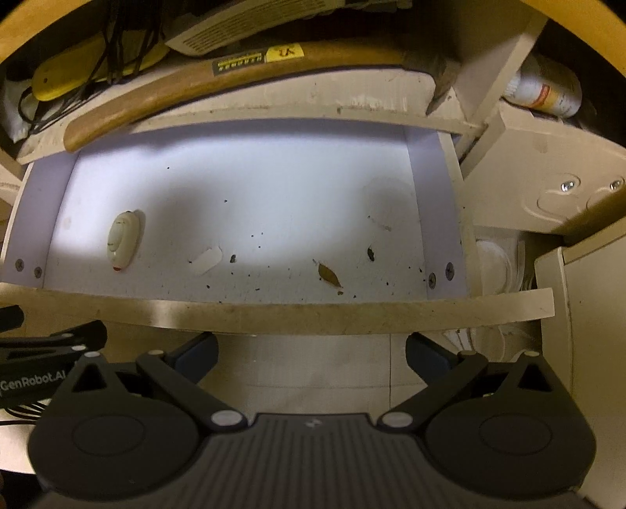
Input: Is it the case that the spot at pixel column 449, row 464 lies farther from the camera than the spot at pixel column 364, row 104? True or false?
Output: false
Input: Depth of the shelf @ column 352, row 98 from the viewer in cm? Reply in plain English.
Output: From the lens, the shelf @ column 352, row 98 is about 18.1 centimetres away.
Input: How far does the camera sit from the spot at pixel column 152, row 108 in cm? Reply in plain English.
Output: Measured from the camera, the spot at pixel column 152, row 108 is 16.5 centimetres away.
Input: 30 centimetres — is the spot at pixel column 444, row 210 closer than that to the camera? True or false?
Output: true
Input: how far between the shelf @ column 352, row 98 and the spot at pixel column 233, row 216
Answer in cm. Reply in plain English.
Output: The vector from the shelf @ column 352, row 98 to the spot at pixel column 233, row 216 has a length of 14.0 centimetres.
Input: Which one is closer up, the spot at pixel column 165, row 118 or the spot at pixel column 214, row 259? Reply in plain English.
Output: Of the spot at pixel column 165, row 118 and the spot at pixel column 214, row 259, the camera is closer to the spot at pixel column 165, row 118.
Input: The spot at pixel column 233, row 216 is how far from the camera in cm? Reply in plain English.
Output: The camera sees the spot at pixel column 233, row 216 at a depth of 24.9 centimetres.
